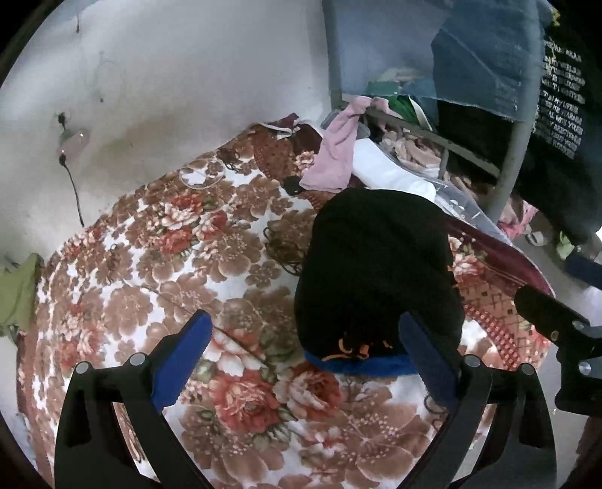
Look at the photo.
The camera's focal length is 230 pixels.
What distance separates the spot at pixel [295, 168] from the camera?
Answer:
Close to 83.8 centimeters.
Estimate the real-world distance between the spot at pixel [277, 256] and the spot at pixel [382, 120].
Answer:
They're about 64.2 centimeters apart.
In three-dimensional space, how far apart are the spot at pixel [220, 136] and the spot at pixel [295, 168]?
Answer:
I get 38.2 centimeters.
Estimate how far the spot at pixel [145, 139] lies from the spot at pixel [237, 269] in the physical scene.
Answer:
Around 71.5 centimeters, point to point.
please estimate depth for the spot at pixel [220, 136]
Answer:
Approximately 87.5 centimeters.
